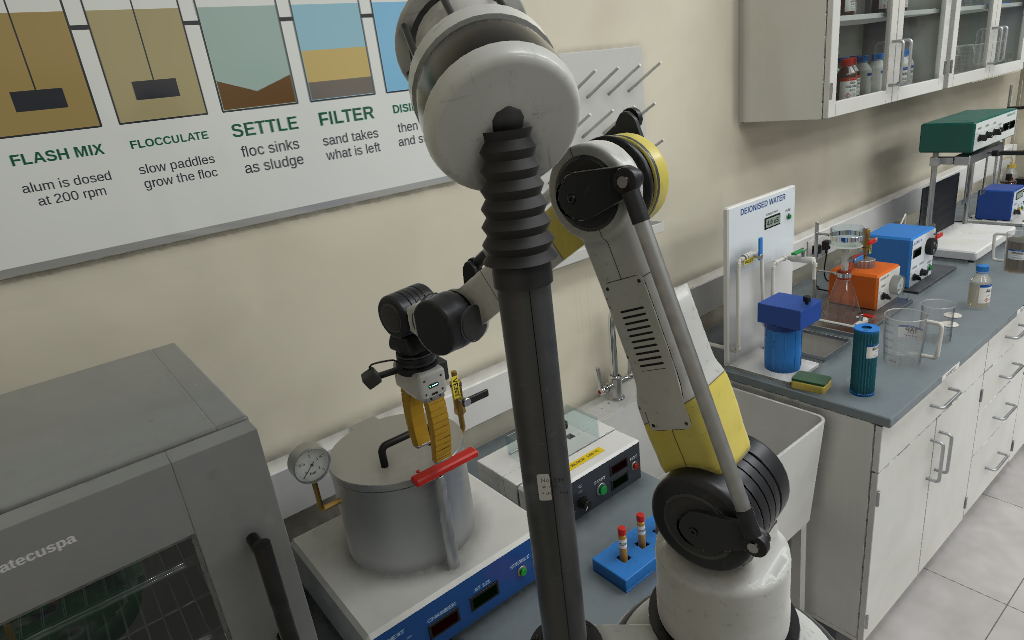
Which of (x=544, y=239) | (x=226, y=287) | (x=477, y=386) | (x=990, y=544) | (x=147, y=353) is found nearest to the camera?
(x=544, y=239)

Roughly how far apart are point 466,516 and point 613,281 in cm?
72.0

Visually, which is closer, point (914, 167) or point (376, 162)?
point (376, 162)

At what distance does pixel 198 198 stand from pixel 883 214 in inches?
116.54

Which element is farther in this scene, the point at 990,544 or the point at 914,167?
the point at 914,167

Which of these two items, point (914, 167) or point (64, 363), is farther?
point (914, 167)

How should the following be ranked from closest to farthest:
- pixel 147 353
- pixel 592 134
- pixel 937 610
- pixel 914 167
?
pixel 147 353
pixel 592 134
pixel 937 610
pixel 914 167

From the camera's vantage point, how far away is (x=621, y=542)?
125.2cm

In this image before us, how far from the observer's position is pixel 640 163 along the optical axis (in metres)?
0.649

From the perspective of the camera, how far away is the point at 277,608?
79.2cm

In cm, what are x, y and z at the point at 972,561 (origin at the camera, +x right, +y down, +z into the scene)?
(169.6, 89.0, 235.6)

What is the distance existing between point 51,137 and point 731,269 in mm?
1708

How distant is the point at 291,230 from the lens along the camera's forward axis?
135.4 centimetres

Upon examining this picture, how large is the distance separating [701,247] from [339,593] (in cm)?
166.7

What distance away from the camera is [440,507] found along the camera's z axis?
1126 mm

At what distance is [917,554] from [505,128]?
2298 mm

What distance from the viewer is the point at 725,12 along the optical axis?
2.096 metres

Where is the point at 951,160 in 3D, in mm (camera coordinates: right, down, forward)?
(1855, -673, 2699)

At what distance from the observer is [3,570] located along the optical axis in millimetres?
655

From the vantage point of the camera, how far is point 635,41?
1.869 meters

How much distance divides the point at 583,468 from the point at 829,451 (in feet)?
2.831

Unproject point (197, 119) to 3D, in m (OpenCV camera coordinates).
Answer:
(-0.586, -0.374, 1.192)

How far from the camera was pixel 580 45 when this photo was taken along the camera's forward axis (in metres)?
1.743
